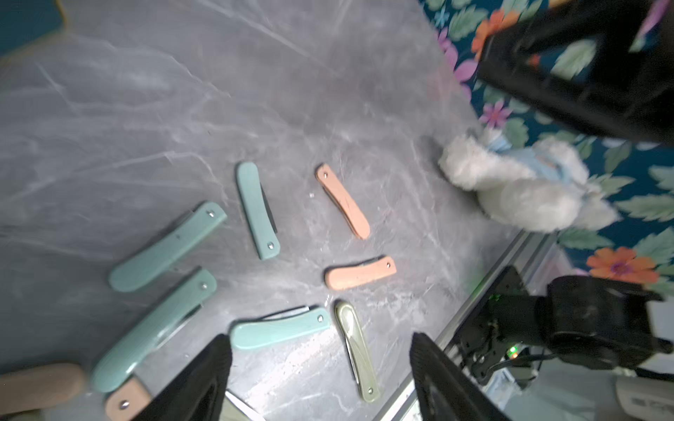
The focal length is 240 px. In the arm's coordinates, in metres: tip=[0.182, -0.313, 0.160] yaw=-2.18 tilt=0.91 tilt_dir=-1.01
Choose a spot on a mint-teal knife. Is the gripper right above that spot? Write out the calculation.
Mint-teal knife: at (278, 330)
Where the gripper would land: (255, 321)
Error right in the picture ≈ 0.022 m
Error up in the picture ≈ -0.008 m
Picture right, in the arm's axes = (cos(yaw), sin(yaw)) = (cos(-2.18), sin(-2.18)) = (-0.572, -0.820)
Picture up, in the arm's axes = (-sin(yaw), cos(yaw)) = (0.820, -0.572)
Move = error right × picture right + error up × picture up = 0.022 × (-0.572, -0.820) + (-0.008) × (0.820, -0.572) = (-0.019, -0.013) m
New position = tip + move = (0.182, -0.313) + (-0.019, -0.013) = (0.163, -0.326) m
Length of the move = √((-0.019)² + (-0.013)²) = 0.023 m
Lined up (within 0.02 m)? 0.023 ≥ 0.02, so no
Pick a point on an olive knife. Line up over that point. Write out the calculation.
Olive knife: at (355, 349)
Where the gripper would land: (255, 321)
Error right in the picture ≈ 0.106 m
Error up in the picture ≈ -0.030 m
Picture right, in the arm's axes = (cos(yaw), sin(yaw)) = (cos(-2.18), sin(-2.18)) = (-0.572, -0.820)
Picture up, in the arm's axes = (-sin(yaw), cos(yaw)) = (0.820, -0.572)
Move = error right × picture right + error up × picture up = 0.106 × (-0.572, -0.820) + (-0.030) × (0.820, -0.572) = (-0.085, -0.070) m
New position = tip + move = (0.182, -0.313) + (-0.085, -0.070) = (0.097, -0.383) m
Length of the move = √((-0.085)² + (-0.070)²) = 0.110 m
Lined up before moving (within 0.02 m)? 0.110 ≥ 0.02, so no
